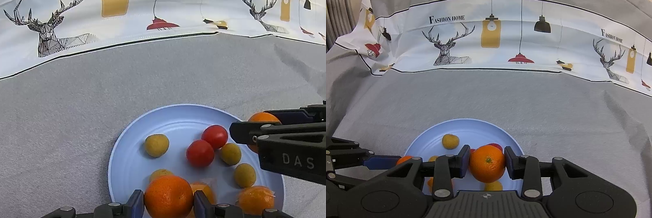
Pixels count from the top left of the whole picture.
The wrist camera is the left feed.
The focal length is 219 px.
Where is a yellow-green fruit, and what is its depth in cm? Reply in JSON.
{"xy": [157, 145], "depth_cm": 24.8}
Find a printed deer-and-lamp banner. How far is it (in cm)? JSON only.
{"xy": [147, 1], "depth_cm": 44.0}
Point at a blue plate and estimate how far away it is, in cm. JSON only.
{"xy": [123, 157], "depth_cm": 23.9}
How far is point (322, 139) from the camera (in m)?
0.091
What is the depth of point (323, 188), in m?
0.270
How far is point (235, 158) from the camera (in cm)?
25.8
